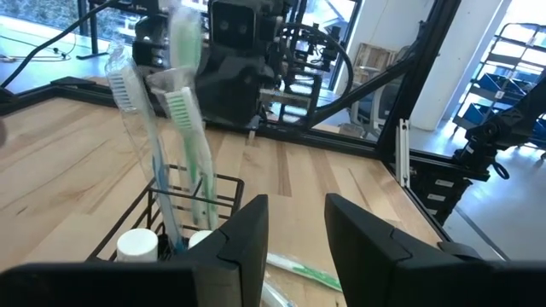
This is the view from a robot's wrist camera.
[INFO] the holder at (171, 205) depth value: 0.7 feet
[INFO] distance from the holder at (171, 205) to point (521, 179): 14.0 feet
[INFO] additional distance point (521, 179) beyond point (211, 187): 10.0 feet
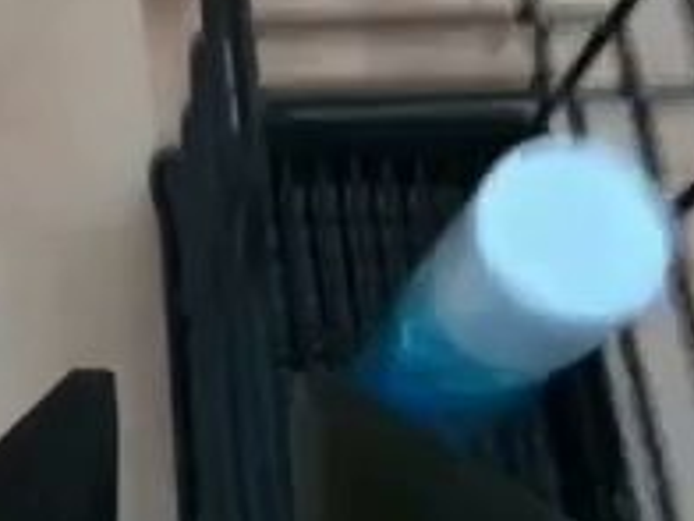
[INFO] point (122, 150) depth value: 0.8 feet
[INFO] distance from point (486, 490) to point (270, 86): 0.6 feet
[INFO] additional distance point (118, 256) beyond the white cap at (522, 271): 0.3 feet
